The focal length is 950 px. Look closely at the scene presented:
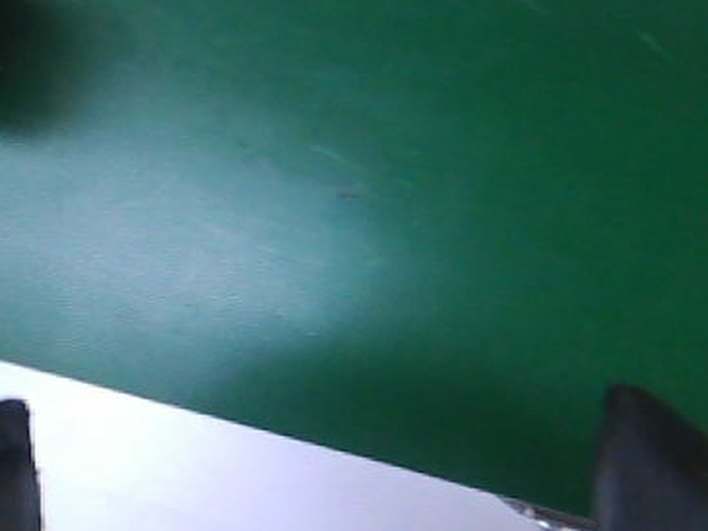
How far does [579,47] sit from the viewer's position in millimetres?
237

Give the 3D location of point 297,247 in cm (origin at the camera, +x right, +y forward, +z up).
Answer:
(-1.4, 22.9, 0.4)

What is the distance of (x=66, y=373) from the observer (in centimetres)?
22.3

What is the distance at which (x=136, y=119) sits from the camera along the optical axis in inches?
9.03

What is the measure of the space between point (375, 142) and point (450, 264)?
35 millimetres

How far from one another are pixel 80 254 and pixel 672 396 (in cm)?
14.3

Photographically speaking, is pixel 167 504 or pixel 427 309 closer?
pixel 427 309

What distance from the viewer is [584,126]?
0.771 ft

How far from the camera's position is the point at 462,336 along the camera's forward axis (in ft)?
0.751

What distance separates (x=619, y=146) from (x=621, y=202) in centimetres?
1.4

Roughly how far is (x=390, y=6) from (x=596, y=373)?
102 millimetres

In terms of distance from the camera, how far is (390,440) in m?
0.226

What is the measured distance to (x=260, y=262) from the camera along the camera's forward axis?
228 millimetres

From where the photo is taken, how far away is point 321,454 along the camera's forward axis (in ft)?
0.962

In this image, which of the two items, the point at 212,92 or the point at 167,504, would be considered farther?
the point at 167,504

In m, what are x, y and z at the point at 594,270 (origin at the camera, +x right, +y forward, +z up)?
(0.057, 0.232, -0.001)

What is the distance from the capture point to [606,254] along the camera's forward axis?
0.233 metres

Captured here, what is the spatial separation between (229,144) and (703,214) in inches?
4.55

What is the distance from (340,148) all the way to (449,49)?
1.45 inches

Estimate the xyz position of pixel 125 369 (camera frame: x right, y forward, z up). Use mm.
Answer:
(-54, 224, -24)
